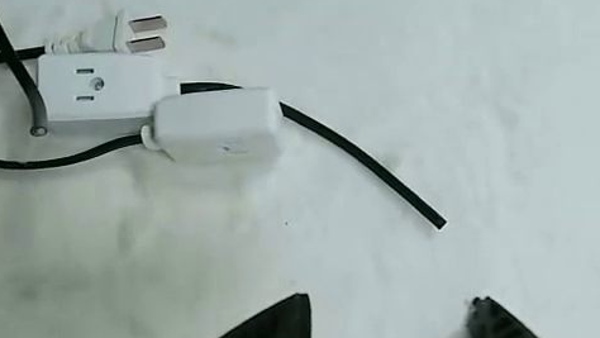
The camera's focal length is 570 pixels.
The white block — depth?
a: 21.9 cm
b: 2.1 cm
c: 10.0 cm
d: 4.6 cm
a: 21.9 cm
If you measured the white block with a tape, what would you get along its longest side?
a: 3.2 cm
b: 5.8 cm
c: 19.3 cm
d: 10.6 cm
b: 5.8 cm
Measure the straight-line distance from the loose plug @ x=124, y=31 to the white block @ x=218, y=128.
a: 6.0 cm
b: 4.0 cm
a: 6.0 cm
